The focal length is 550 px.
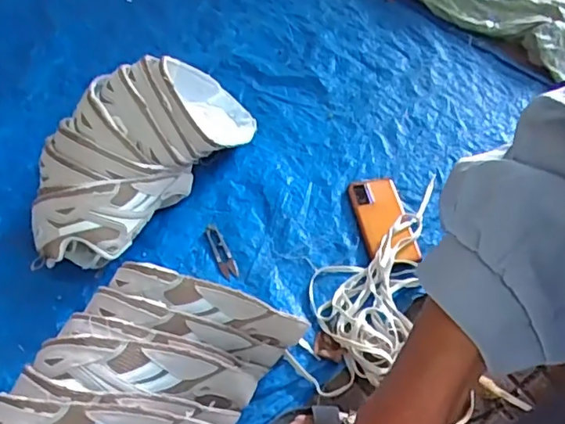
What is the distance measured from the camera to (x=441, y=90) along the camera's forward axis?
1061 mm

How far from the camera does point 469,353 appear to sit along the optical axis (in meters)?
0.270

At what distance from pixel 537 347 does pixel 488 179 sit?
3.71 inches

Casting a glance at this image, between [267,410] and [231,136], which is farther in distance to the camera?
[231,136]

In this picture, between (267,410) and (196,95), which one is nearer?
(267,410)

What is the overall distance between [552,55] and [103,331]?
0.973 metres

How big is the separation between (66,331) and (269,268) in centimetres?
30.4

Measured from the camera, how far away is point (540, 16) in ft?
3.674

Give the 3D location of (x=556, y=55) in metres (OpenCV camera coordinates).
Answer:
(0.534, -0.304, 1.074)

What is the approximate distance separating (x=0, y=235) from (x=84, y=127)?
0.236 m

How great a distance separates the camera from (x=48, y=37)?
1.120 m

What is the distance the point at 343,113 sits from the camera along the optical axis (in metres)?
1.018

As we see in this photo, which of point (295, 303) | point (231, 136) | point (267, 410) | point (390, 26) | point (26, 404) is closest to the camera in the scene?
point (26, 404)

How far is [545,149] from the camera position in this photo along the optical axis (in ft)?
0.950

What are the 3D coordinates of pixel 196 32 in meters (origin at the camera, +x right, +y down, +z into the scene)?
(-0.177, -0.368, 1.130)

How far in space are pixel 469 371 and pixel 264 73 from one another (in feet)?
2.911

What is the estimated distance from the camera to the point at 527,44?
1.100 metres

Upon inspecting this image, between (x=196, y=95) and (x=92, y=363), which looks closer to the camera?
(x=92, y=363)

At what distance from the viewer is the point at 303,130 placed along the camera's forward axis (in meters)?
0.988

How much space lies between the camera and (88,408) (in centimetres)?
53.0

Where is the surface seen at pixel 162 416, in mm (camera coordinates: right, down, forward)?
(-121, 206, 554)

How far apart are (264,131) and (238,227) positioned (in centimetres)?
21.3

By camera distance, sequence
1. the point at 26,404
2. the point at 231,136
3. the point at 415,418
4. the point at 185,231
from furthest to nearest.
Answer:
the point at 231,136 → the point at 185,231 → the point at 26,404 → the point at 415,418
